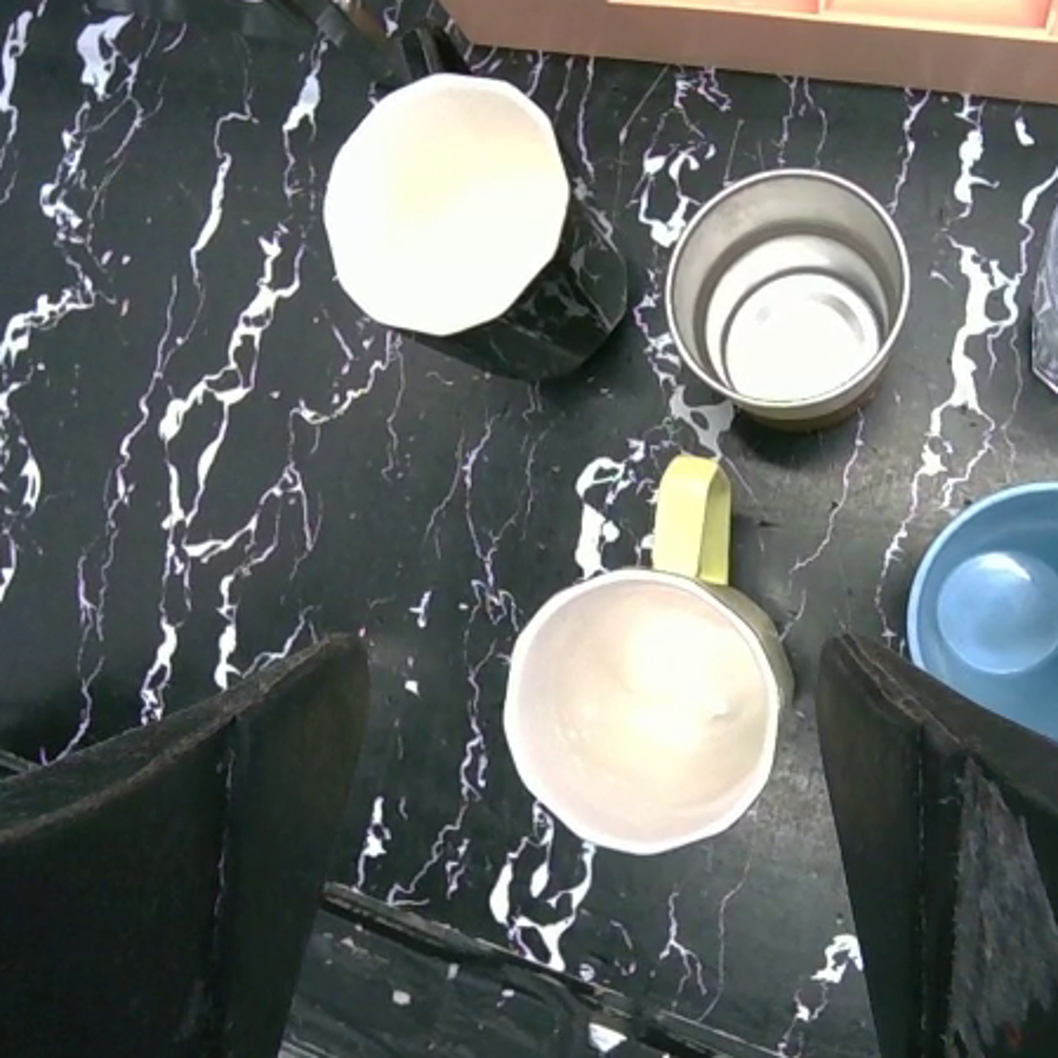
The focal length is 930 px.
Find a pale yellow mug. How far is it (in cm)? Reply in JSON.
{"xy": [649, 698], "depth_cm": 30.9}
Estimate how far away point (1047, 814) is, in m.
0.075
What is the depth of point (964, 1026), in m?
0.091
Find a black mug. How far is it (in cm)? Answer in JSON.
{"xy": [465, 239], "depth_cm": 29.2}
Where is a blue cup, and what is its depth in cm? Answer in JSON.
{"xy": [1056, 609], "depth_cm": 34.3}
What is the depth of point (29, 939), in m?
0.065
